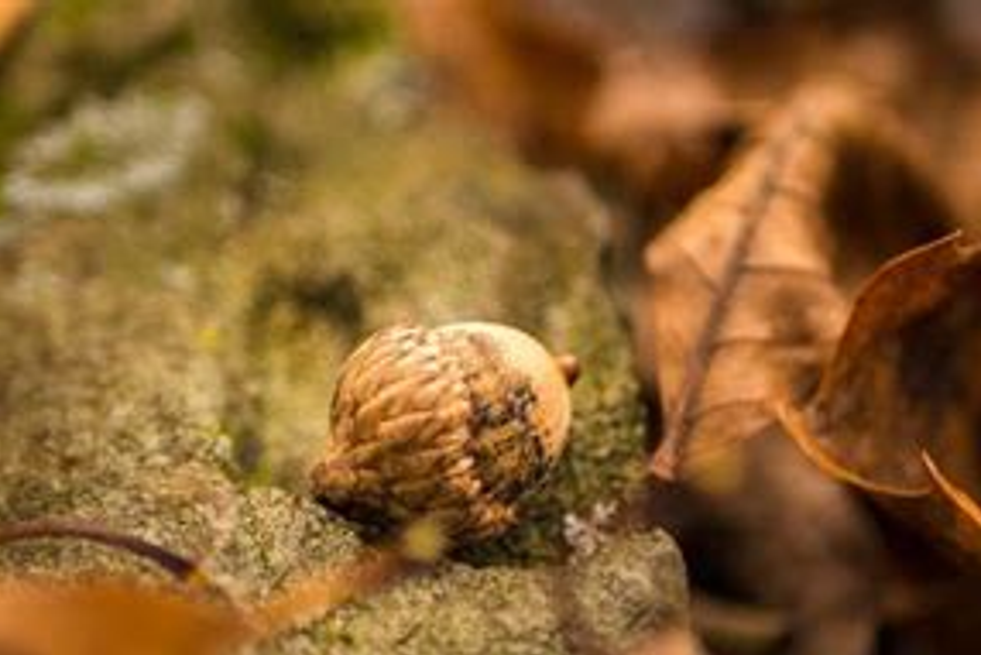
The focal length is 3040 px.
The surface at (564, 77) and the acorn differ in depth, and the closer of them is the acorn.
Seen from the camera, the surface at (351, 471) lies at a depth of 22 cm.
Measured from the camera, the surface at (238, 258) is 26 cm away.
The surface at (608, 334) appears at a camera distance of 25 cm.
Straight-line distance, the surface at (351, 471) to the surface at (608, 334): 4 cm.
